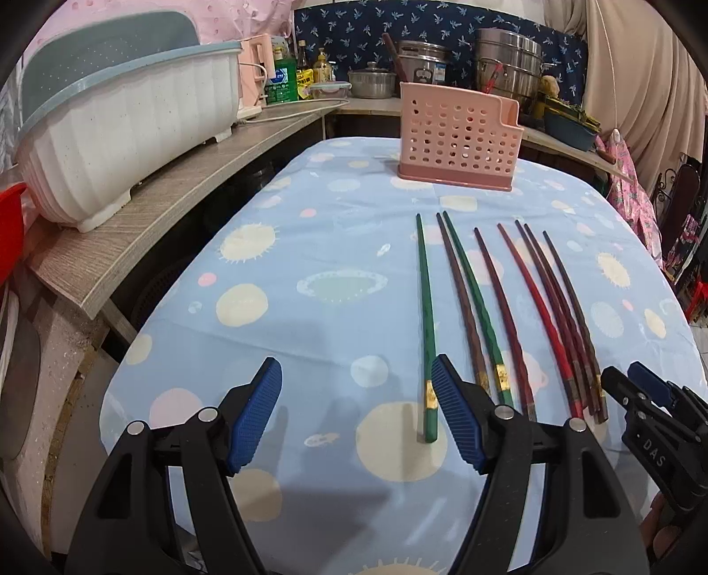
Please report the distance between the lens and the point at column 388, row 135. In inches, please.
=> The camera sees the point at column 388, row 135 at a depth of 30.1 inches.
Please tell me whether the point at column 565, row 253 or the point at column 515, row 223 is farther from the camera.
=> Between the point at column 515, row 223 and the point at column 565, row 253, the one that lies farther from the camera is the point at column 515, row 223.
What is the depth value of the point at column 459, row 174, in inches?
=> The picture puts the point at column 459, row 174 at a depth of 14.1 inches.
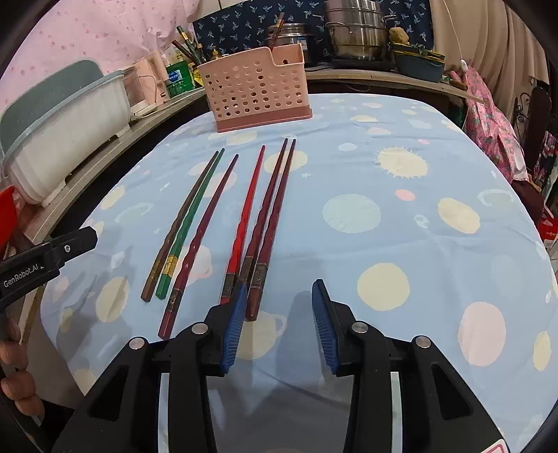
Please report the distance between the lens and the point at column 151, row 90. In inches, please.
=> The camera sees the point at column 151, row 90 at a depth of 23.1 inches.
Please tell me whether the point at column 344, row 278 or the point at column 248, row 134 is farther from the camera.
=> Between the point at column 248, row 134 and the point at column 344, row 278, the one that lies farther from the camera is the point at column 248, row 134.
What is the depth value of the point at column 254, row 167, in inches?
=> The picture puts the point at column 254, row 167 at a depth of 9.8 inches.
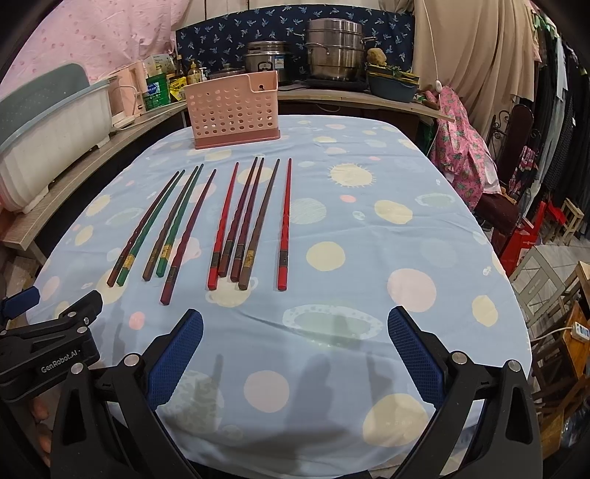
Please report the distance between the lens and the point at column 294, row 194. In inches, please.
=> The camera sees the point at column 294, row 194 at a depth of 11.0 inches.
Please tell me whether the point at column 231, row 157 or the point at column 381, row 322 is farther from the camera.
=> Between the point at column 381, row 322 and the point at column 231, row 157, the one that lies farther from the camera is the point at column 231, row 157.
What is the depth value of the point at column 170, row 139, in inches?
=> The picture puts the point at column 170, row 139 at a depth of 20.0 inches.
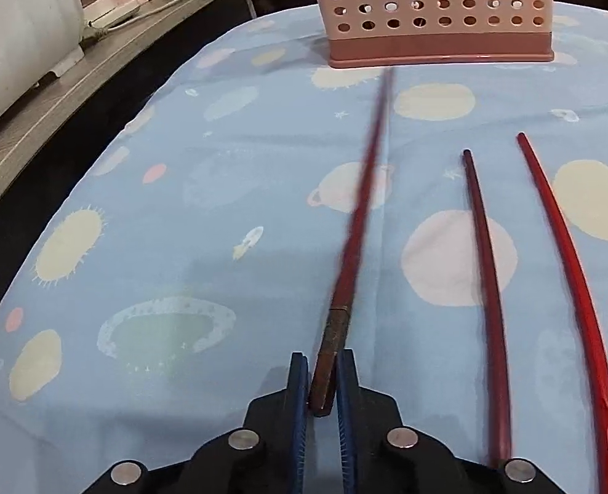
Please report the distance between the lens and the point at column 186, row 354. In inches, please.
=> The camera sees the point at column 186, row 354 at a depth of 5.8 inches.
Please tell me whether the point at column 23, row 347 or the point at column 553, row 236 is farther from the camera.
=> Between the point at column 553, row 236 and the point at column 23, row 347, the one that lies farther from the camera is the point at column 23, row 347.
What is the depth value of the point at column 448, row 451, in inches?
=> The picture puts the point at column 448, row 451 at a depth of 2.6 inches.
